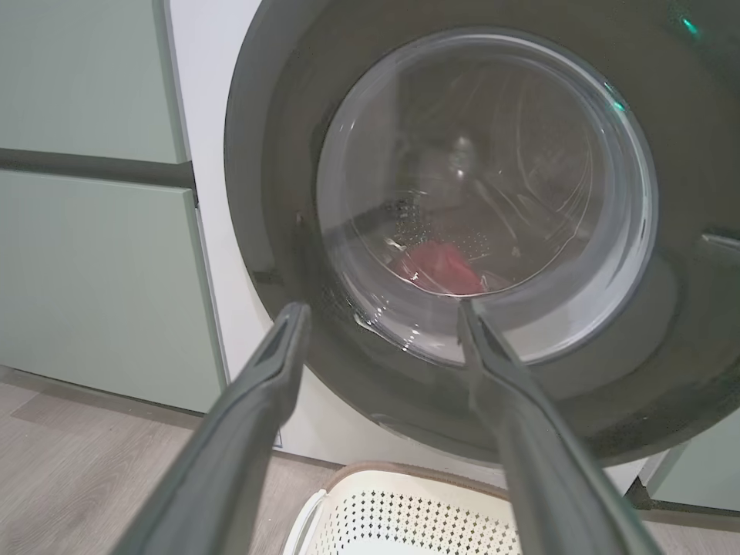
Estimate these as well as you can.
**I'd like to know the distance between point x=71, y=323 and point x=357, y=268. Use cm.**
About 49.4 cm apart.

**Depth of point x=143, y=356 from the viewer (cm)?**
About 61.6 cm from the camera.

**How far from the camera would you say point x=239, y=320 is (cm)?**
I'd say 52.2 cm.

**distance from point x=577, y=89 to point x=143, y=356 (cm)?**
That's roughly 67.6 cm.

**How far off is point x=71, y=323 from whoever took this picture (cm)?**
62.0 cm from the camera.

**From the camera, how far is point x=357, y=268 (cm)?**
It's 45.1 cm away.

**Which sits in front relative to the camera, point x=577, y=89 or point x=368, y=472?**
point x=577, y=89

**From where this photo was taken, how far away is point x=19, y=223 (cm)?**
Roughly 53.6 cm.

